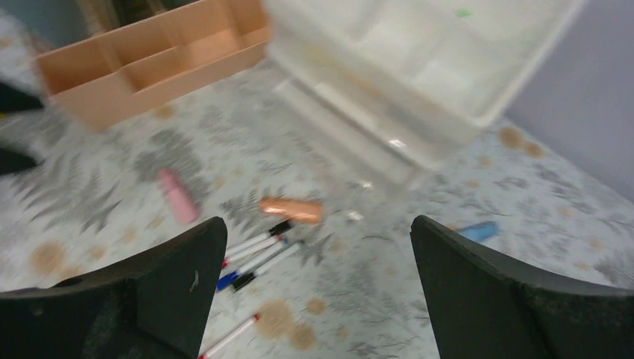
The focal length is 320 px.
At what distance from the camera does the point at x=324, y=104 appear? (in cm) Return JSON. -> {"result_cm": 40.5}
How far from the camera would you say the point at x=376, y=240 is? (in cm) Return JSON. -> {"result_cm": 44.2}
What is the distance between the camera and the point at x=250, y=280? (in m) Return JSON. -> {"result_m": 0.403}
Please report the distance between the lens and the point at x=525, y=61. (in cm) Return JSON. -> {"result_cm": 24.0}
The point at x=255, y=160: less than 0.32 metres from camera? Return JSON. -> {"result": false}
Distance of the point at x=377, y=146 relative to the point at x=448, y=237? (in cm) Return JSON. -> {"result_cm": 30.0}
